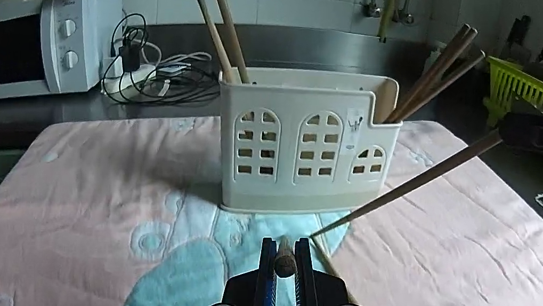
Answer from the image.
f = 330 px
[request] Which vertical edge of the picture, left or right, is furthest from the soft pink cloth @ (x=42, y=271)?
[reply] right
[request] Is there more horizontal room between the boxy white microwave @ (x=48, y=45) and the left edge of the photo than between it and the right edge?
[reply] no
